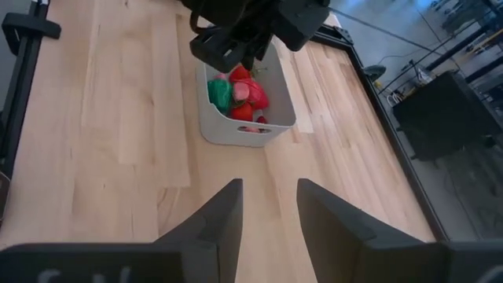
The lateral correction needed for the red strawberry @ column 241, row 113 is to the left.
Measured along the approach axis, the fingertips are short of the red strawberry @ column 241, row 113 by 318 millimeters.
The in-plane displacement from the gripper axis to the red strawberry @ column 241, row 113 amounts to 24 millimeters to the left and 48 millimeters down.
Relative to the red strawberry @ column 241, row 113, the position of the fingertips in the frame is lower.
